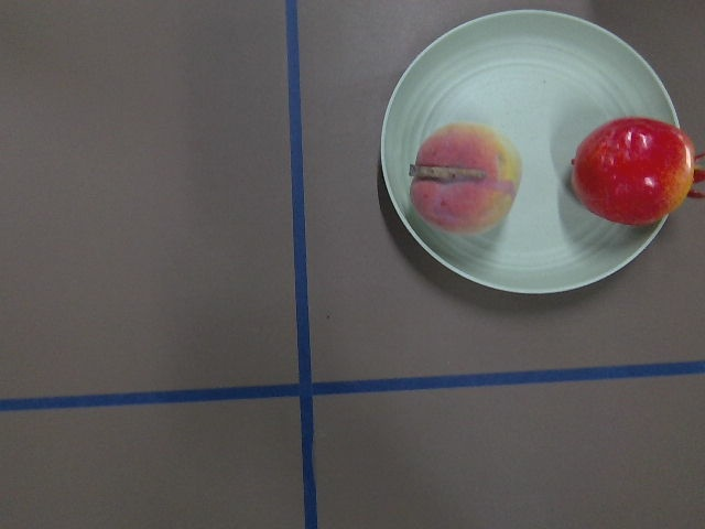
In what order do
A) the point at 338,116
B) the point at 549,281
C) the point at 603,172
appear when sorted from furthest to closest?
the point at 338,116 > the point at 549,281 > the point at 603,172

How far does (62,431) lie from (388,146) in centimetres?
34.3

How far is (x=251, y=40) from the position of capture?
0.435 m

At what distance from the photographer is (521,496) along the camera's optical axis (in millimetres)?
383

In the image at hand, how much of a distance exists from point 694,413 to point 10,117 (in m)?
0.607

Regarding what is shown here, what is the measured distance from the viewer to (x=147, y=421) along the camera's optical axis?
40.1 cm

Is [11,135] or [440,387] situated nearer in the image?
[440,387]

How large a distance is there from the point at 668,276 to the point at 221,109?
38.4 centimetres

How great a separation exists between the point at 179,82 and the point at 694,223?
0.437 meters

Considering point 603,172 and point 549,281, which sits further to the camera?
point 549,281

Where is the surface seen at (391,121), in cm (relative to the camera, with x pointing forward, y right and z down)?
(39.5, 3.0, -11.0)

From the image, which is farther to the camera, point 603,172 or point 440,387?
point 440,387

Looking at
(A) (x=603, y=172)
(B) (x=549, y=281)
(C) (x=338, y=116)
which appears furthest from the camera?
(C) (x=338, y=116)

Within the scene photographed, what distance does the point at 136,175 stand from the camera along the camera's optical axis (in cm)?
42.4

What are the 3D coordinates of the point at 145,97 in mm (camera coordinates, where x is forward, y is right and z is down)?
(432, -176, -141)

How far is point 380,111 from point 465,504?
317 millimetres

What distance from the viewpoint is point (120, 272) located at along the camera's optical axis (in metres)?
0.416

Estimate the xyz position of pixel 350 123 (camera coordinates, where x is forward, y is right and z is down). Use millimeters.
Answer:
(422, -2, -115)

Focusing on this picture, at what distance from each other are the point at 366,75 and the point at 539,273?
215mm

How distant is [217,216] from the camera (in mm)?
417

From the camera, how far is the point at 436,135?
0.370 metres

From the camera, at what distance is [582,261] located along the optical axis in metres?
0.391

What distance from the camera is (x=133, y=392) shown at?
404 mm
